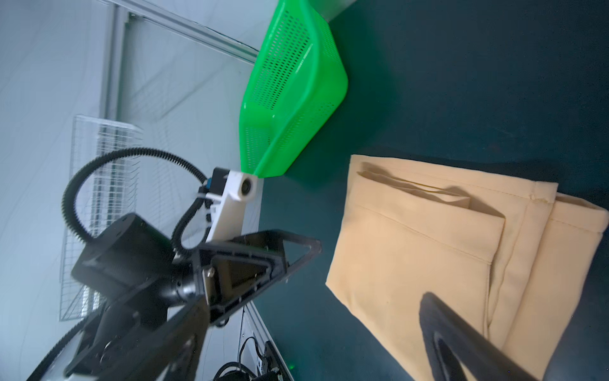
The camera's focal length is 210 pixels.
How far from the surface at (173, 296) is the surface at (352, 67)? 16.4 inches
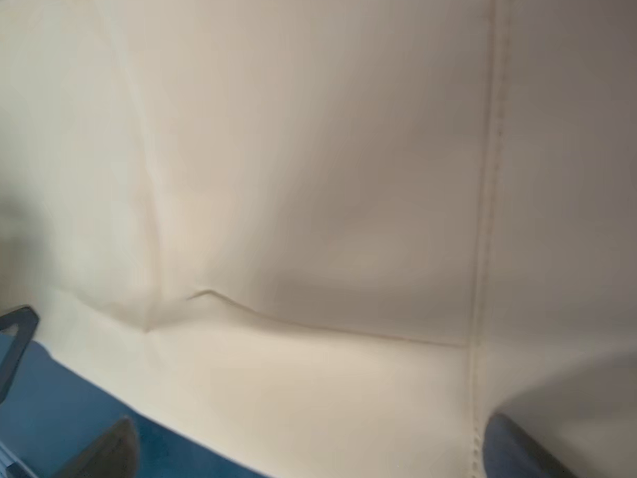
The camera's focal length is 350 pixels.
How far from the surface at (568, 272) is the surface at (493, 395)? 1.5 inches
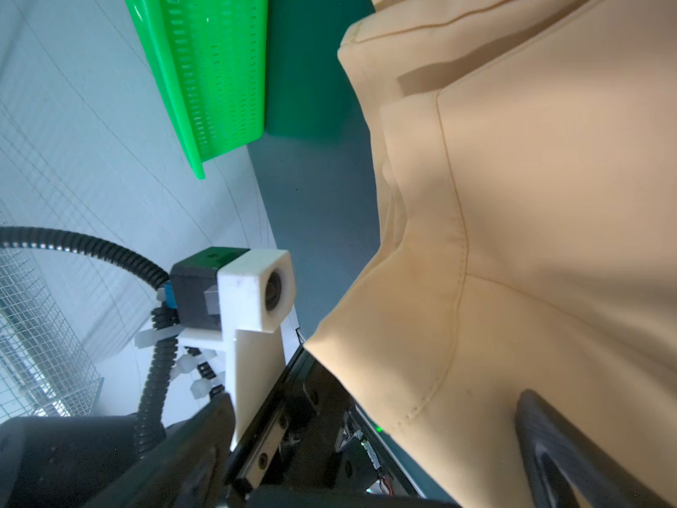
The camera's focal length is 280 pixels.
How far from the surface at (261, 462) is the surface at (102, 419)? 3.3 inches
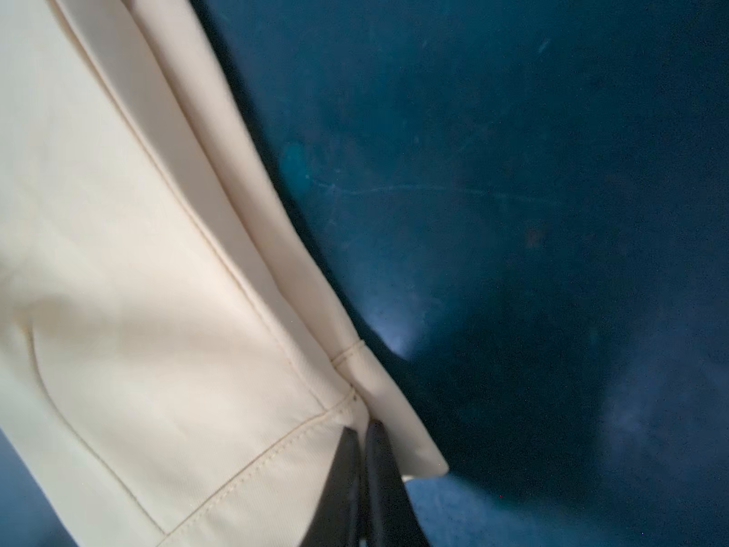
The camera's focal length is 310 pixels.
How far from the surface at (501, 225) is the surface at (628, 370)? 1.7 inches
